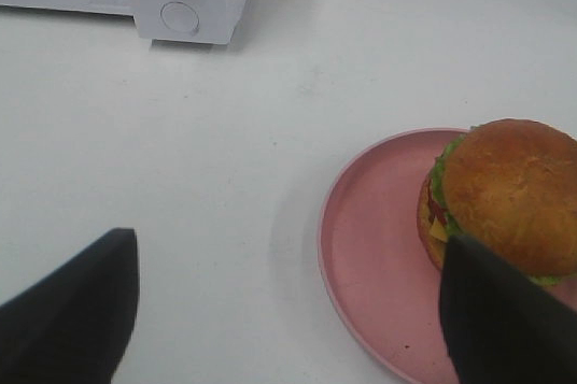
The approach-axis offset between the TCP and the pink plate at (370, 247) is 23.7cm.
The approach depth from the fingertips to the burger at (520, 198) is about 15.9cm.
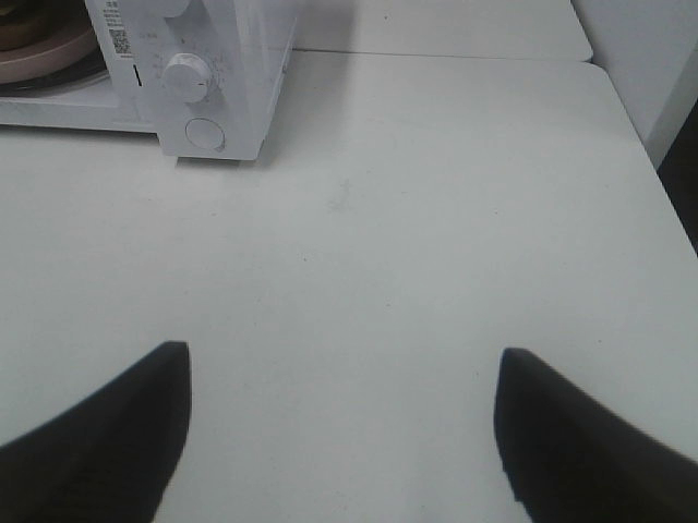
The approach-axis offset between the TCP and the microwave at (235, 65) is 37.3cm.
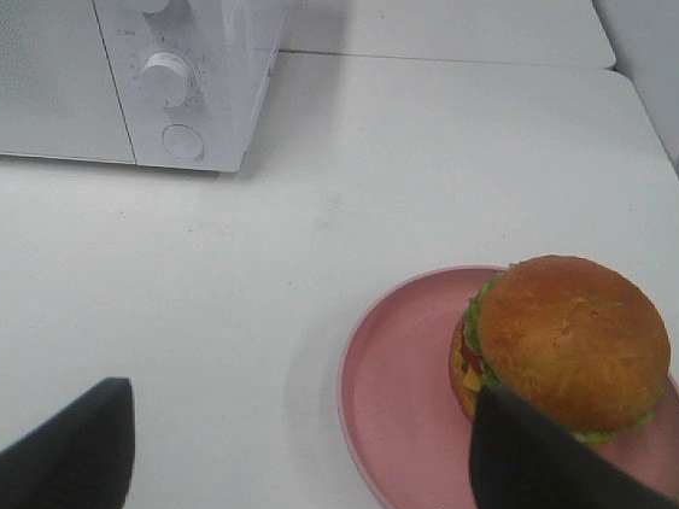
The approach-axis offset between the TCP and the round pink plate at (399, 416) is 22.6cm.
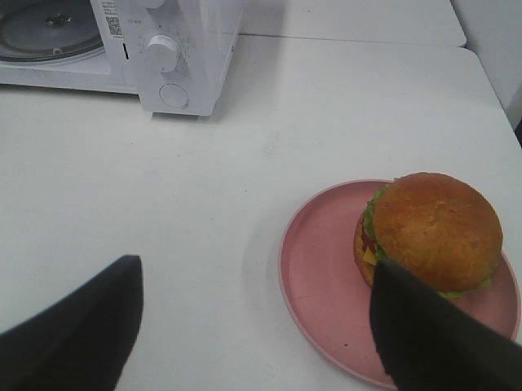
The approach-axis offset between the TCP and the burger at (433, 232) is 15.8cm.
